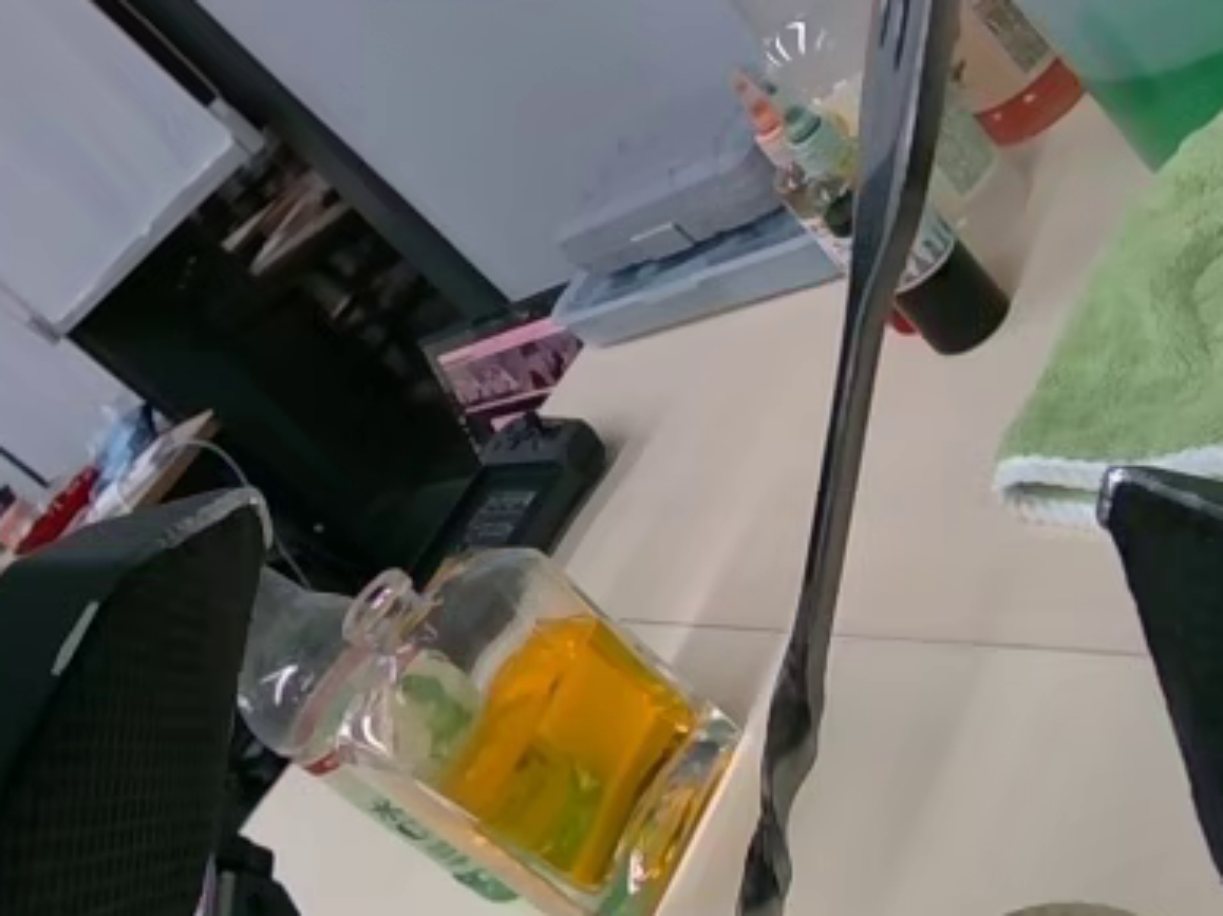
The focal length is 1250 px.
Input: Any idea how wide the bottle at (x=480, y=702) is? Measure in cm. Just the number.
Output: 9.8
Input: Check the length of the bottle at (x=480, y=702). Measure in cm. Just the number.
Output: 14.8
